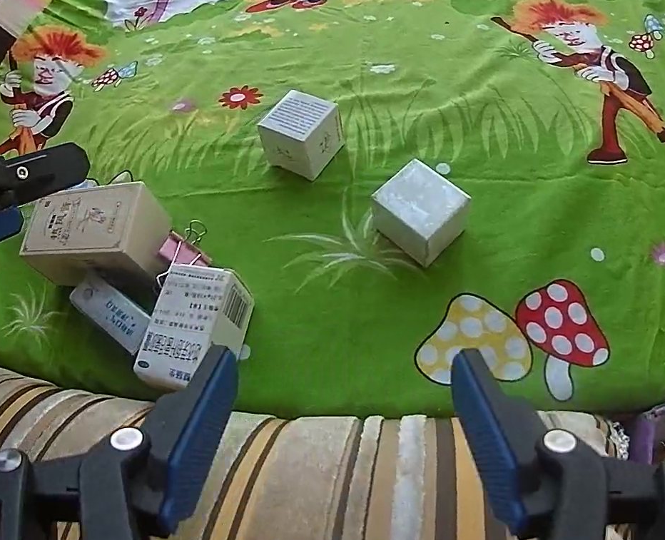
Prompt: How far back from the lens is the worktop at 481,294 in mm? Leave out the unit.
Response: 247

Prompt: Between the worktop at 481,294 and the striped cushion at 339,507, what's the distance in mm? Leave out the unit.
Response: 149

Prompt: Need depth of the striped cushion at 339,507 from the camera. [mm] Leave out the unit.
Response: 149

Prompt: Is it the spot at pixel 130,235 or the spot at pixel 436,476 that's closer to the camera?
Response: spot at pixel 436,476

